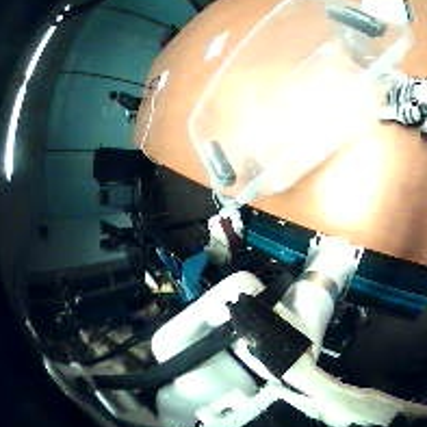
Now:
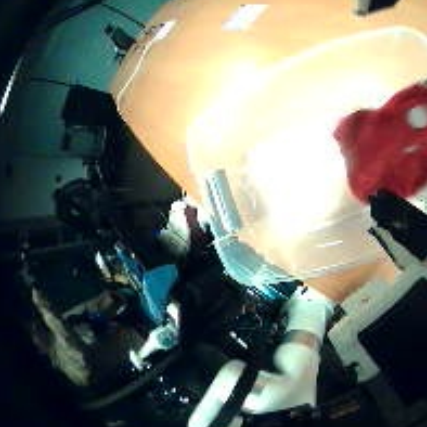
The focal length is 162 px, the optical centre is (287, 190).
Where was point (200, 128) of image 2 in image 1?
[195, 118]
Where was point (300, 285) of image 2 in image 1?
[312, 236]
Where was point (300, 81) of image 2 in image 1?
[247, 63]
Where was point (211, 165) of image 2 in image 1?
[205, 140]
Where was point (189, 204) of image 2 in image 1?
[223, 216]
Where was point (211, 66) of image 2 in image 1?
[203, 90]
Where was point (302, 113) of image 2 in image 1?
[266, 88]
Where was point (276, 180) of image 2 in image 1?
[264, 145]
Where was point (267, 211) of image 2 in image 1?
[264, 171]
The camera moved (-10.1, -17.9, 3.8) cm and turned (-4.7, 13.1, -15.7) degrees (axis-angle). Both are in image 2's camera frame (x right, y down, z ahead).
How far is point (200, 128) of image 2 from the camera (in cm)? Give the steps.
Match in image 1: (195, 118)
Lens distortion: too large to triangulate
Depth ≈ 26.3 cm
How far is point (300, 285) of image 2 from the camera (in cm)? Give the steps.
Match in image 1: (312, 236)
Lens distortion: too large to triangulate
Depth ≈ 42.5 cm
